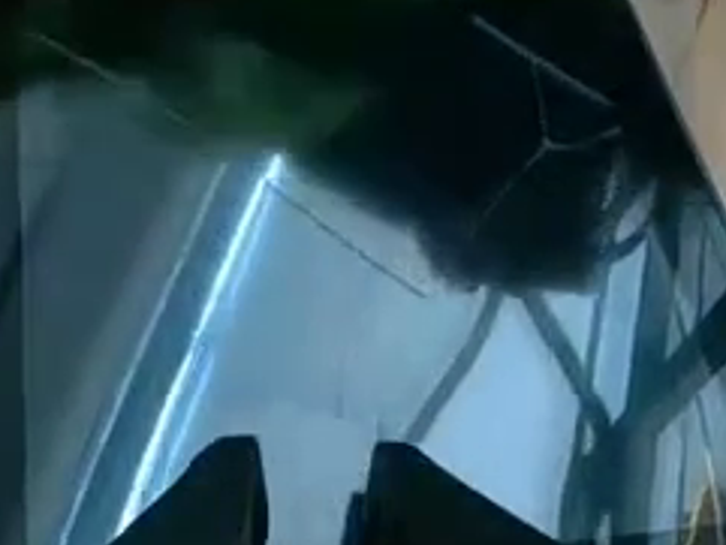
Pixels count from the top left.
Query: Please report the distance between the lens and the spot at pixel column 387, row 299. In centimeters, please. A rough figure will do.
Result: 12 cm
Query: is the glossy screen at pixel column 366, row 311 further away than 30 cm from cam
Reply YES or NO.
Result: NO
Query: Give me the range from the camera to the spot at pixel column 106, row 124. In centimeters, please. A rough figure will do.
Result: 13 cm
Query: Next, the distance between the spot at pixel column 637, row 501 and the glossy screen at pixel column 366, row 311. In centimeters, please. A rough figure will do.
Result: 4 cm
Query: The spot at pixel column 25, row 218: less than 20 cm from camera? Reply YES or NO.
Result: YES
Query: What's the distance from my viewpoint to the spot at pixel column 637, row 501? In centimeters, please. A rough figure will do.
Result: 11 cm
